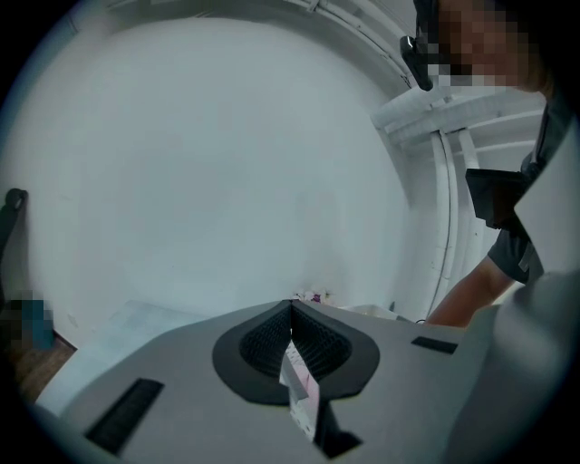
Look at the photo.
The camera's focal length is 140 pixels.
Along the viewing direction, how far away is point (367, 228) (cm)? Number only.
67.6
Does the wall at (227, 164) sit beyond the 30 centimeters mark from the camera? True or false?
True.
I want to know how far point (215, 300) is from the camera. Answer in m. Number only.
0.438
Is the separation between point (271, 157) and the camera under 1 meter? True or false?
True.
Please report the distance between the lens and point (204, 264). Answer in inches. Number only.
16.6
